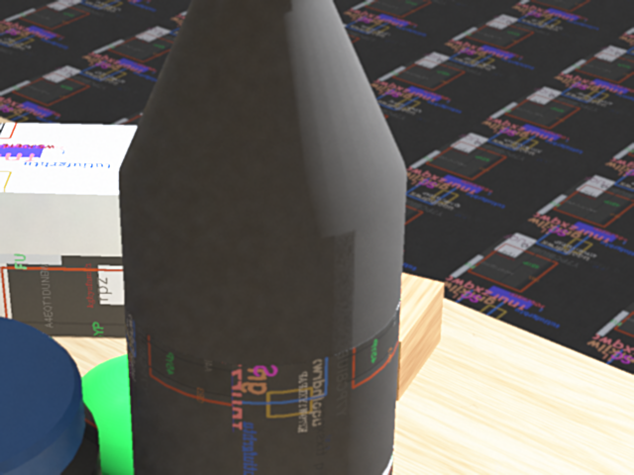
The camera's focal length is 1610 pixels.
[request] distance from camera to the spot at (20, 143) in centimeters? Roughly is fine. Use a full sentence.
[reply] From the viewpoint of this photo, the spot at (20, 143) is 69 cm away.
[request] Determine the additional camera distance of the spot at (114, 78) over the spot at (460, 450). Answer in centimeters. Roughly is fine. Use a full sentence.
[reply] The depth of the spot at (114, 78) exceeds that of the spot at (460, 450) by 175 cm.
[request] What's the depth of the spot at (18, 0) in this frame in centimeters? Roughly is fine. Use a full sentence.
[reply] The spot at (18, 0) appears at a camera distance of 263 cm.
